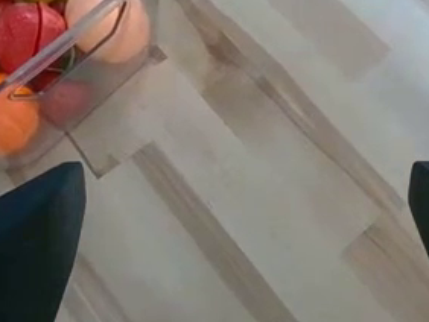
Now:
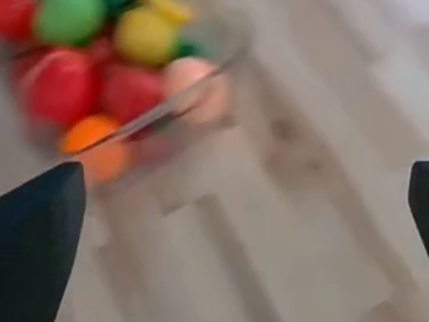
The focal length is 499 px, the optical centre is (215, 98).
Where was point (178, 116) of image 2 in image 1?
[89, 53]
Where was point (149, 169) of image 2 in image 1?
[68, 127]
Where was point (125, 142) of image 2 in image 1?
[28, 98]
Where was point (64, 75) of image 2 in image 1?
out of view
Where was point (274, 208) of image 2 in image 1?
[226, 145]
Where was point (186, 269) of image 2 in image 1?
[134, 236]
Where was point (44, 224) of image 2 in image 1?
on the gripper
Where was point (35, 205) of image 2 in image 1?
on the gripper
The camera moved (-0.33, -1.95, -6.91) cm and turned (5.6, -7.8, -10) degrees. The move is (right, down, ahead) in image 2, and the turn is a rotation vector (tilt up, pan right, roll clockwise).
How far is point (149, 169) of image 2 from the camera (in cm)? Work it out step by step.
Same point in image 1: (68, 127)
Lens distortion: small
With the camera's turn undone = (68, 127) rotated by (-5.6, 7.8, 10) degrees = (131, 155)
Parallax in x = 131 − 149 = -18 px
Pixels from centre = 131 − 215 = -84 px
Depth = (focal length × move right − pixels from centre × move ahead) / parallax = (499 × (-0.33) − (-84) × (-6.91)) / (-18) = (-164.67 − 580.44) / (-18) = -745.11 / (-18) = 41.4 cm
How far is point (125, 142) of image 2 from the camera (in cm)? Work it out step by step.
Same point in image 1: (28, 98)
Lens distortion: small
With the camera's turn undone = (28, 98) rotated by (-5.6, 7.8, 10) degrees = (100, 120)
Parallax in x = 100 − 125 = -25 px
Pixels from centre = 100 − 215 = -115 px
Depth = (focal length × move right − pixels from centre × move ahead) / parallax = (499 × (-0.33) − (-115) × (-6.91)) / (-25) = (-164.67 − 794.65) / (-25) = -959.32 / (-25) = 38.4 cm
